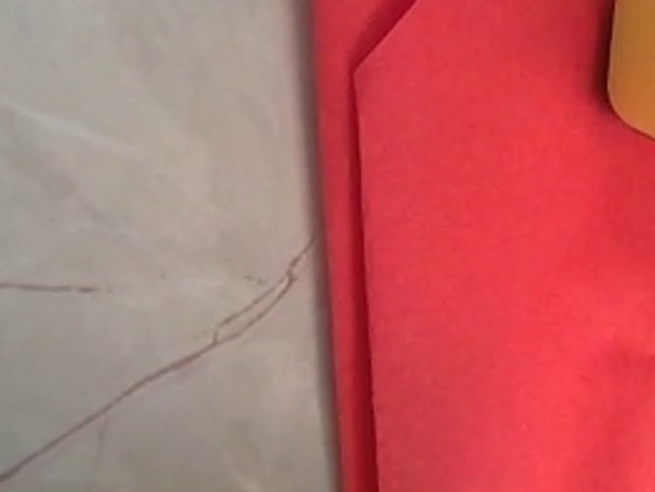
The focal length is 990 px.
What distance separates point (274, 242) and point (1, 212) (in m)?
0.020

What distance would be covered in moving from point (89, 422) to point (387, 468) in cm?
2.6

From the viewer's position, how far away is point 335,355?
81 millimetres

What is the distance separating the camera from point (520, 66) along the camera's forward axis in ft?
0.298

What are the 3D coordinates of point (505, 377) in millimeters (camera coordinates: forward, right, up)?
(91, 17, -12)

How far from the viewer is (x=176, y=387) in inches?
2.92

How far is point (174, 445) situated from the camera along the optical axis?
0.074 m

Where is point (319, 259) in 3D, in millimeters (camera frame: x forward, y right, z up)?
(81, 0, -1)

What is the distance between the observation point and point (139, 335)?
7.3 cm

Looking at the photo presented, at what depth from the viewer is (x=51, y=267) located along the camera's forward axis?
0.227ft

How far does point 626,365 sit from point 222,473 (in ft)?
0.155

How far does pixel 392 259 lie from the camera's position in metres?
0.084

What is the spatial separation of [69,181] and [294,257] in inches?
0.72

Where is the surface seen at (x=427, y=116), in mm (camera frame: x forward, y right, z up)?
(85, 9, 11)

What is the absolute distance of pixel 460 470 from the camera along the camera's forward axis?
0.290ft

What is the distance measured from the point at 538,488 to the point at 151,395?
41 mm

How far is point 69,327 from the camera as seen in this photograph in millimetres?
70
